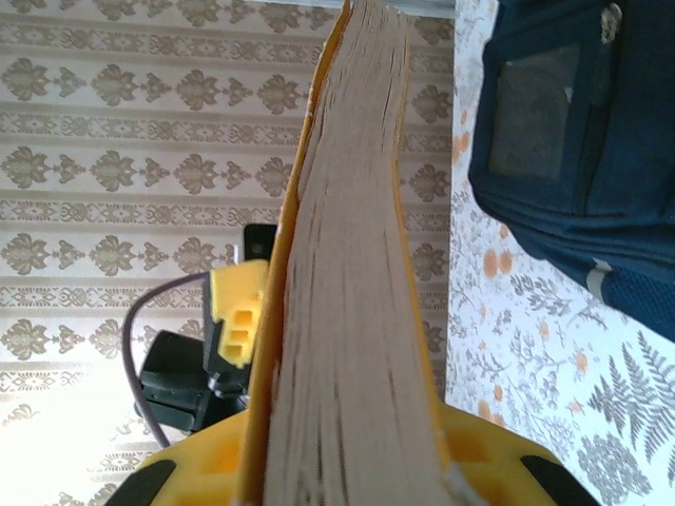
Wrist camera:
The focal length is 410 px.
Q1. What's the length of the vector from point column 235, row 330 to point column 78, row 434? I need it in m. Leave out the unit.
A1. 0.662

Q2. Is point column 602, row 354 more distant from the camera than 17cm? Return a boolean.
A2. True

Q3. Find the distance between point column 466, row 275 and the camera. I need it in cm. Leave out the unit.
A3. 61.5

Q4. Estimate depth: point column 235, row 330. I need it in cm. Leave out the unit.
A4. 22.6

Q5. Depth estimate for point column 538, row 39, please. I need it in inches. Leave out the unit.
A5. 10.3

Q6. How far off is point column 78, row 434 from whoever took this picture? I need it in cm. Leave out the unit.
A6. 69.1

